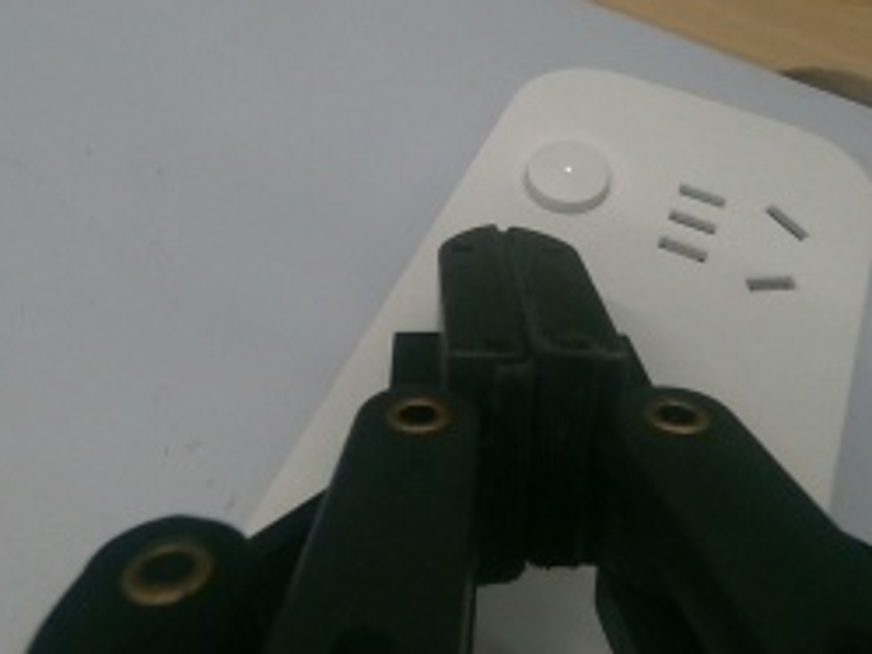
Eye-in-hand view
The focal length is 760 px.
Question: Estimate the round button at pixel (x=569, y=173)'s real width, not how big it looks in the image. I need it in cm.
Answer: Approx. 1.4cm.

